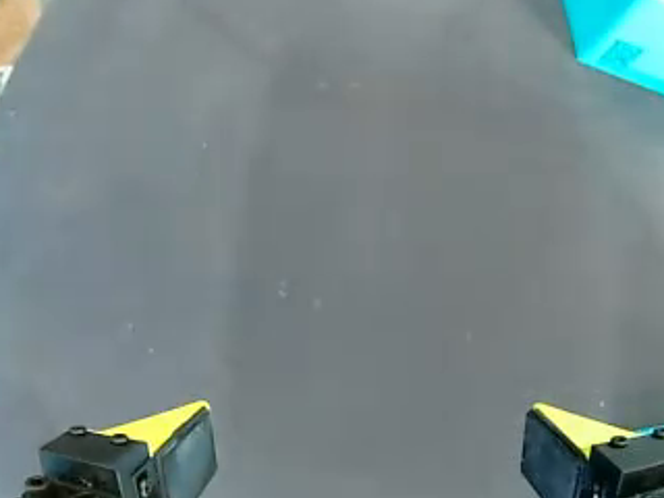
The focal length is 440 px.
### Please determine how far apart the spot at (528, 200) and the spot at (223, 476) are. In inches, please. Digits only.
13.7

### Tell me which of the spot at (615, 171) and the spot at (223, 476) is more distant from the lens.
spot at (615, 171)

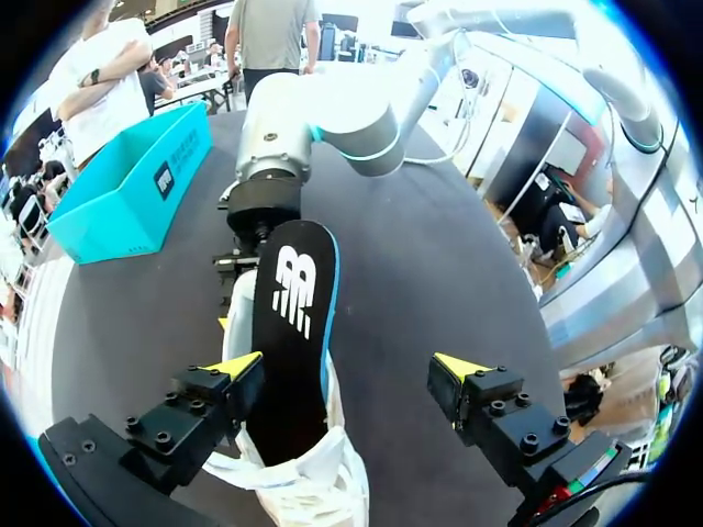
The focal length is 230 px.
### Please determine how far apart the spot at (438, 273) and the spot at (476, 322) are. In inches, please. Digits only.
3.6

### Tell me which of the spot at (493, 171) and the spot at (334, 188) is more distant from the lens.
spot at (493, 171)

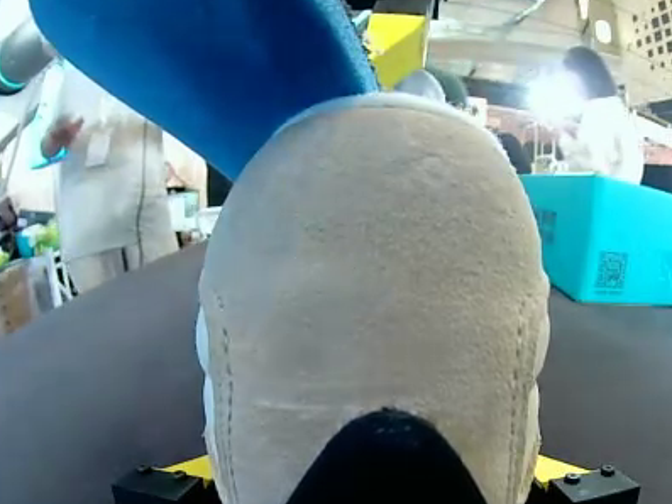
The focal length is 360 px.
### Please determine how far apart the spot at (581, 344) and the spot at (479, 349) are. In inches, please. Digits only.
9.4

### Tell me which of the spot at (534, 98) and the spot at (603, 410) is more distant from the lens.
spot at (534, 98)

